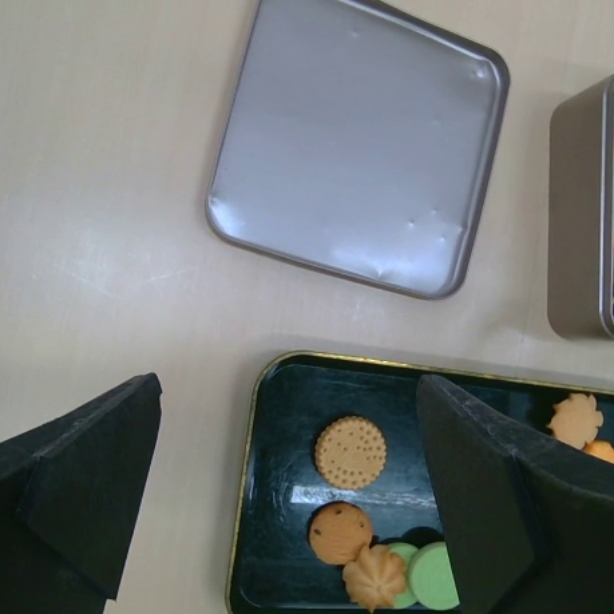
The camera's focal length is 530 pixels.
Input: As a diptych made by cutting this image in two, which panel omits the green cookie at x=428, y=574, right or left?
Options: left | right
Output: left
Input: Would nudging the camera leftward bring the green cookie closer to the middle of the view?
Options: no | yes
Output: no
